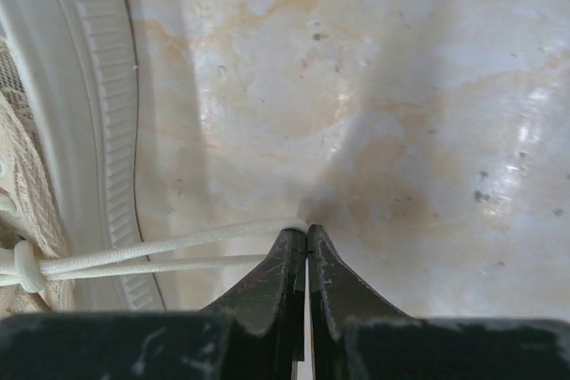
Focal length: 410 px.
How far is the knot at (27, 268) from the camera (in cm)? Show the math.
Physical size ~ 1.7 cm
Edge pixels: (17, 244), (37, 292)
Apparent size = sqrt((37 - 17)**2 + (292 - 244)**2) = 52 px
Depth = focal length * physical size / apparent size = 410 * 1.7 / 52 = 13.4 cm
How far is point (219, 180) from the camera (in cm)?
16.0
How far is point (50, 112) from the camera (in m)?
0.120
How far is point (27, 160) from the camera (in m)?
0.120
